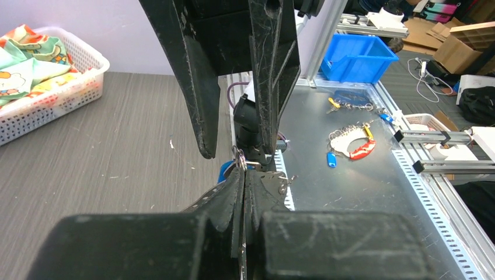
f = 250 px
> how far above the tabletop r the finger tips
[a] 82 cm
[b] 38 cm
b
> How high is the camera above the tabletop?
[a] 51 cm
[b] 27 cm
a
